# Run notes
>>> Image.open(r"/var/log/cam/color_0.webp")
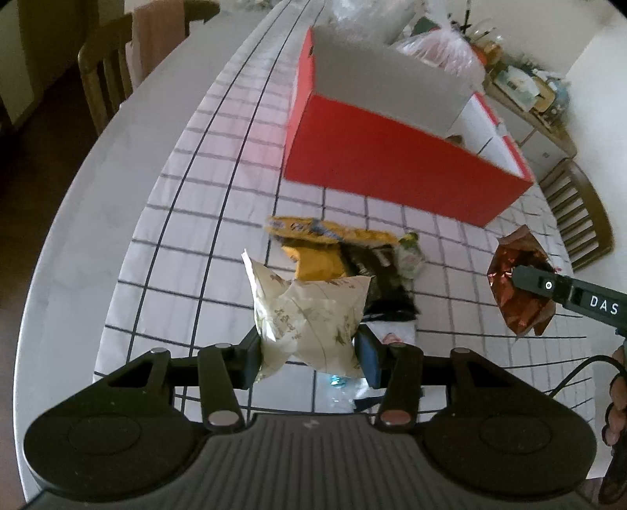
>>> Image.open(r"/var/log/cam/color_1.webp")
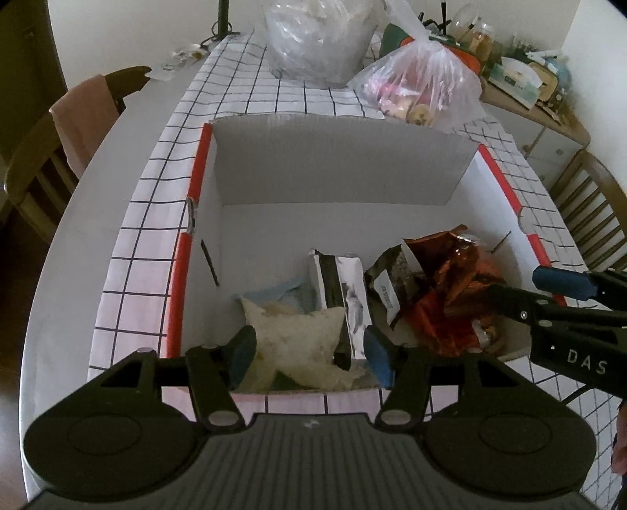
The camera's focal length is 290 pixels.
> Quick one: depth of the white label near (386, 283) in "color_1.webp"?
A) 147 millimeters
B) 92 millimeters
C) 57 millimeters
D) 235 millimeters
D
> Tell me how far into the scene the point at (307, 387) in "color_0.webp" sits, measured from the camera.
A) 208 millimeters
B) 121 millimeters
A
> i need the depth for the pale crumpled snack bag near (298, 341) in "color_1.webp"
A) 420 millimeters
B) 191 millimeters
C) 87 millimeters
B
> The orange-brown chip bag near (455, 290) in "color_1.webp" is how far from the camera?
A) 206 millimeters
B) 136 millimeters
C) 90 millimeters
A
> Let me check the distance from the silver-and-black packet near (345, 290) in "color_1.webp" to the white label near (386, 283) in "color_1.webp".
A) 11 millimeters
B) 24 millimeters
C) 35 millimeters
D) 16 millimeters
C
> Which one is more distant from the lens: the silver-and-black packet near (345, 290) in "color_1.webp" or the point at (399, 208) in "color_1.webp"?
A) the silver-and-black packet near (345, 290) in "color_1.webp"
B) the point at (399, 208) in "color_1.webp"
B
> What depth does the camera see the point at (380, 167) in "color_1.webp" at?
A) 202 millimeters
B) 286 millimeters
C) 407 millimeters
B
